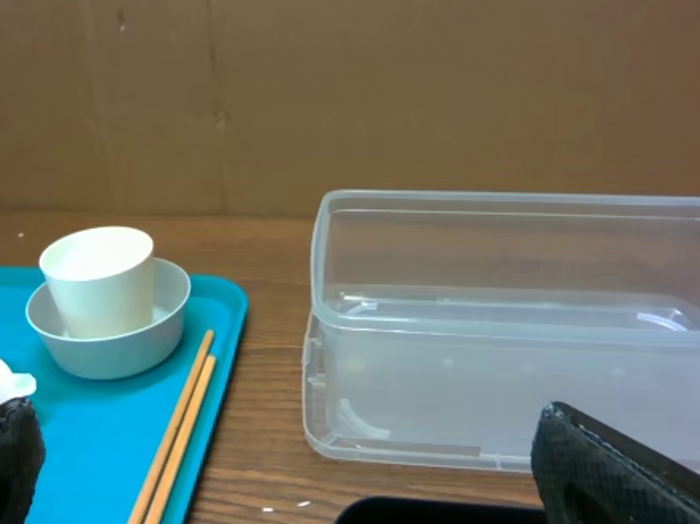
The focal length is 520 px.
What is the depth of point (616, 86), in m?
0.523
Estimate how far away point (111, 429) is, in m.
0.332
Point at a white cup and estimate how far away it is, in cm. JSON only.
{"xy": [96, 264], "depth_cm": 34.9}
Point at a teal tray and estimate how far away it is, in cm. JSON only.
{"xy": [103, 416], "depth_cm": 34.2}
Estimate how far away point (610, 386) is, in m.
0.276
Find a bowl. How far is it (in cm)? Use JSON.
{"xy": [121, 354], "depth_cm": 35.0}
